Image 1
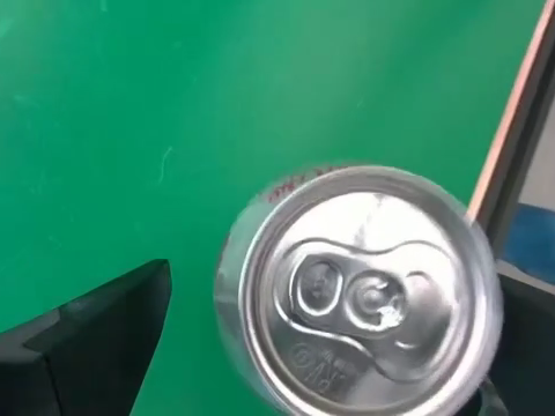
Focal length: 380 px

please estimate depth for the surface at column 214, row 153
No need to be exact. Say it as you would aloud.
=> Twenty-one centimetres.
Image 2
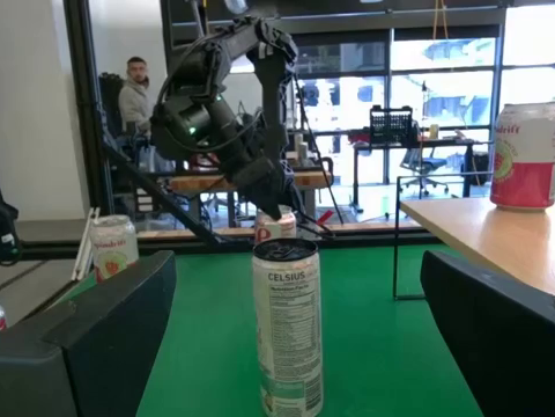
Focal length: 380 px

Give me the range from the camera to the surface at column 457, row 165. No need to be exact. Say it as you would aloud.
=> Three hundred ninety-four centimetres.
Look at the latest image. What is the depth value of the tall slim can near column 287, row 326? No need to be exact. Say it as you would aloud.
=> Twenty-eight centimetres.
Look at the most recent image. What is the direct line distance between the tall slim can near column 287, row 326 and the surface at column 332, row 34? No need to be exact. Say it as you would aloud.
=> Four hundred forty-five centimetres.
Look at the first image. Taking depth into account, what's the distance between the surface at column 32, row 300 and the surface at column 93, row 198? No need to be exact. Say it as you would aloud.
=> Six centimetres.
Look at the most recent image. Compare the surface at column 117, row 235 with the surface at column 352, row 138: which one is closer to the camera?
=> The surface at column 117, row 235.
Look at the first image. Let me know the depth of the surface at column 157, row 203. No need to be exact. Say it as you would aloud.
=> Twenty centimetres.
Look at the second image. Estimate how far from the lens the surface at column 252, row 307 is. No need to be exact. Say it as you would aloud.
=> Fifty-nine centimetres.
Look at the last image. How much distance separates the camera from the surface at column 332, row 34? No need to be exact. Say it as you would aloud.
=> Four hundred nineteen centimetres.
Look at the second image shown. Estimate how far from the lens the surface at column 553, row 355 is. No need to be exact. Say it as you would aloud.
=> Seven centimetres.
